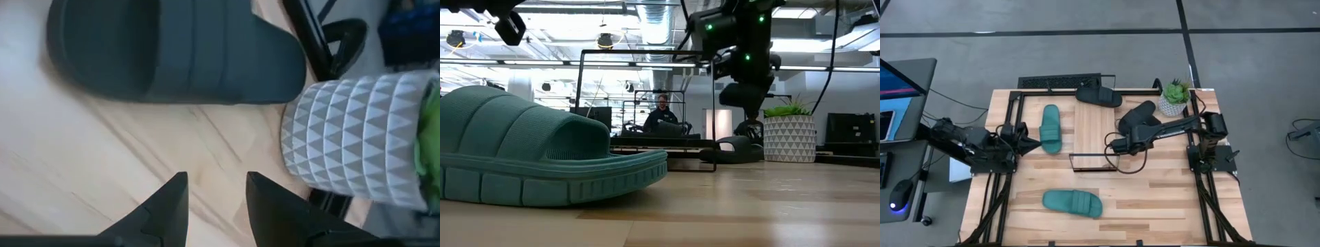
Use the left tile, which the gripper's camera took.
* **depth of the black slide at (175, 45):** 15.9cm
* **the black slide at (175, 45) up/down from approach axis (gripper frame):** Up by 5.0cm
* **camera-to-pot at (359, 138) distance:** 24.2cm
* **the black slide at (175, 45) L/R of the fingertips:** Left
